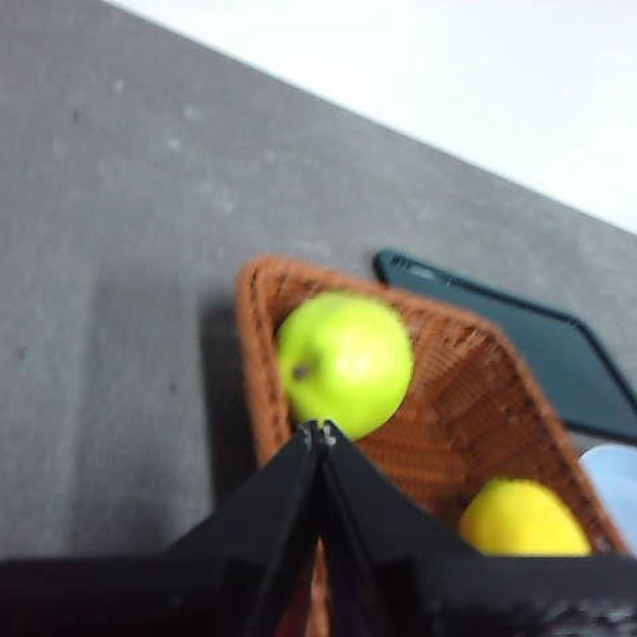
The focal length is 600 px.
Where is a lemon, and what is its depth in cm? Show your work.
Location: (516, 516)
Edges: (462, 517), (573, 517)
Apparent size = 573 - 462 = 111 px
True size ≈ 5.2 cm
Depth = focal length * true size / apparent size = 600 * 5.2 / 111 = 28.1 cm
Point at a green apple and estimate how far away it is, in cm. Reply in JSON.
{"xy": [343, 344], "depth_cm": 27.7}
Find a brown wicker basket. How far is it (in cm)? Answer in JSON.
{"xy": [475, 421], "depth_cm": 37.8}
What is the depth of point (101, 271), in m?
0.35
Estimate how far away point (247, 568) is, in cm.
6.5
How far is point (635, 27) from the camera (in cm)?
79.1
